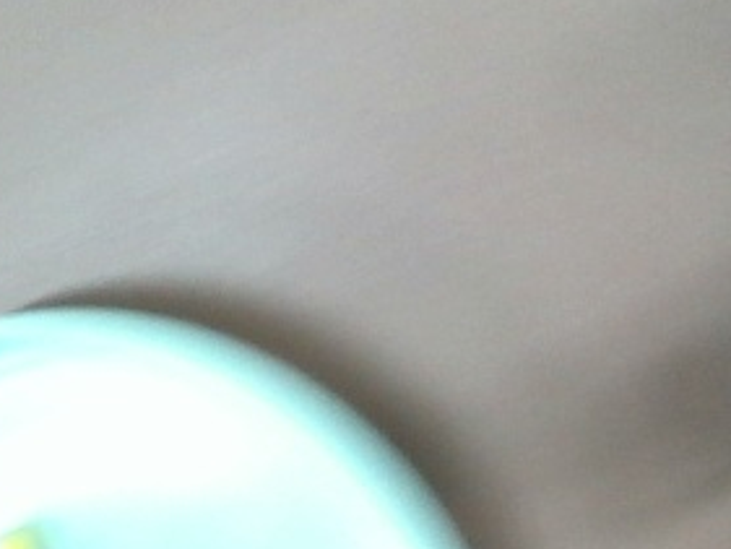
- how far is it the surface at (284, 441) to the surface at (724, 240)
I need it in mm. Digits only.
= 117
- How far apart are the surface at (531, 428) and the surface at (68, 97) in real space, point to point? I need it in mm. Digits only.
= 140
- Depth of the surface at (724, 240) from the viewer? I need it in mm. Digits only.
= 229
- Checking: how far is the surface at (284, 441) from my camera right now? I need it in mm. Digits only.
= 252
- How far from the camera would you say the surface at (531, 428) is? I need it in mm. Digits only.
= 246
